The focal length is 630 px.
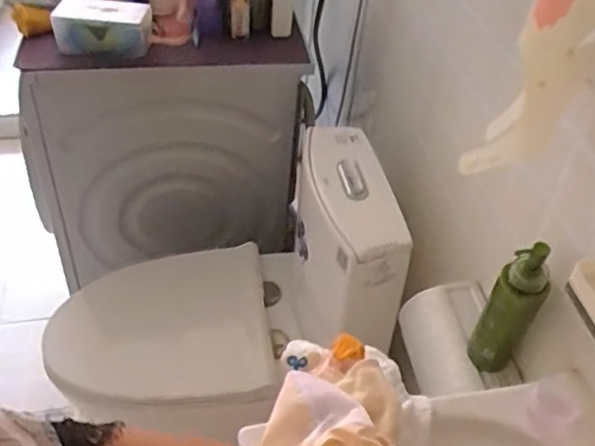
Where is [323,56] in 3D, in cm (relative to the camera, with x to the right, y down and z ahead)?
(8.1, -52.0, 196.5)

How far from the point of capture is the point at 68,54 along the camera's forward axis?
120.8 cm

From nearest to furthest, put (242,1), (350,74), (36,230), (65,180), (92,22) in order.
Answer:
(92,22) → (242,1) → (65,180) → (350,74) → (36,230)

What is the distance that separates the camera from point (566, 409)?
746mm

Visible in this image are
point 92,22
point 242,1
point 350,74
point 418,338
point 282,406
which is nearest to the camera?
point 282,406

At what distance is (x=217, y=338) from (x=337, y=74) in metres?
0.975

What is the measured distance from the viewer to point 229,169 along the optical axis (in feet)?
4.983

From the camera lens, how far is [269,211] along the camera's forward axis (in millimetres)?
1691

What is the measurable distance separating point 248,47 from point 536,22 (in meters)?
0.883

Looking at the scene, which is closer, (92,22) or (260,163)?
(92,22)

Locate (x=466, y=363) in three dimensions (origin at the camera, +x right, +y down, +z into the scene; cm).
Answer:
(25.9, 21.4, 96.6)

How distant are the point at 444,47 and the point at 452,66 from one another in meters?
0.059

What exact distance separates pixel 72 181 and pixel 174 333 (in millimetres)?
859

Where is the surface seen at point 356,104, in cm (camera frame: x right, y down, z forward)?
(18.0, -36.1, 191.1)

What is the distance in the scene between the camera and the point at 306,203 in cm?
138.4

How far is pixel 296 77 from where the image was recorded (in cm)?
134.1

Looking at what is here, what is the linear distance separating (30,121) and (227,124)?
409 millimetres

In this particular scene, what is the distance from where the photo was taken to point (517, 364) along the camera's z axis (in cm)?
93.4

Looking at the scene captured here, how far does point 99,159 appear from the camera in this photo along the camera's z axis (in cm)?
140.6

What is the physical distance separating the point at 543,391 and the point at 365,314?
43.7cm

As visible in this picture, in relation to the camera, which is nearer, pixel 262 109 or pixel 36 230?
pixel 262 109

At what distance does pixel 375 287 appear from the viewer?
1.114 metres

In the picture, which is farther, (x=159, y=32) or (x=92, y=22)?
(x=159, y=32)
